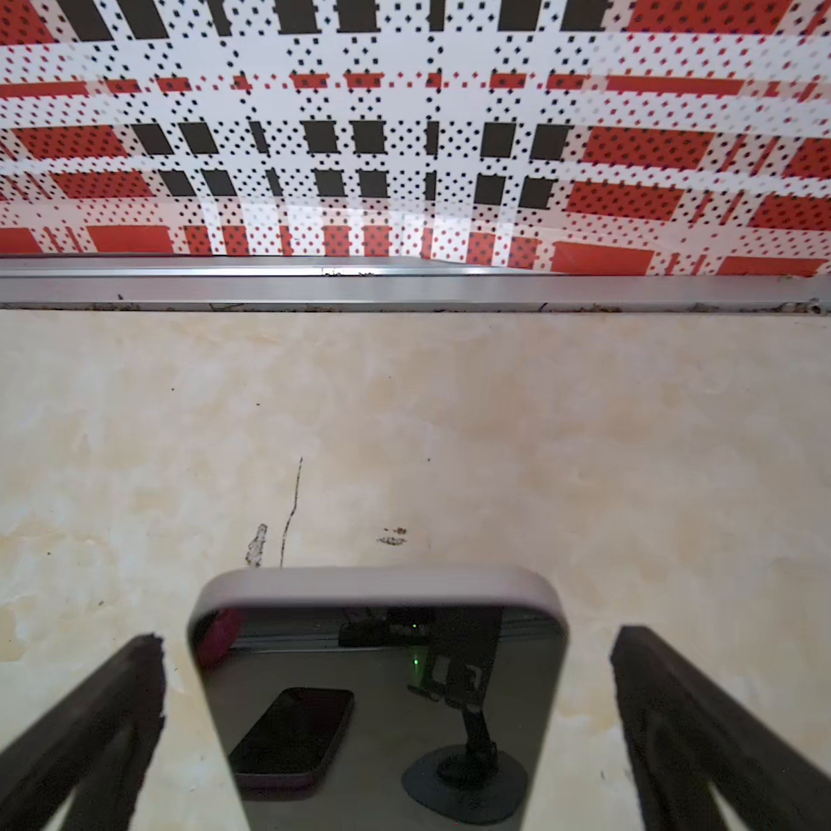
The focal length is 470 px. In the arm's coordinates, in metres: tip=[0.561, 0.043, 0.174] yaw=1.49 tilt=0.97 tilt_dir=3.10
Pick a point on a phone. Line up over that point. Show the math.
Phone: at (280, 757)
Where the gripper would land: (387, 674)
Gap right in the picture ≈ -0.025 m
Gap up in the picture ≈ -0.015 m
Picture right, in the arm's axes = (cos(yaw), sin(yaw)) = (cos(1.49), sin(1.49)) = (0.081, 0.997)
Picture up, in the arm's axes = (-sin(yaw), cos(yaw)) = (-0.997, 0.081)
Move = gap right × picture right + gap up × picture up = -0.025 × (0.081, 0.997) + (-0.015) × (-0.997, 0.081) = (0.013, -0.026) m
Goal = tip + move = (0.561, 0.043) + (0.013, -0.026) = (0.574, 0.017) m
Length of the move = √(0.013² + (-0.026)²) = 0.029 m
Lined up to begin with (within 0.02 m)? 0.029 ≥ 0.02, so no
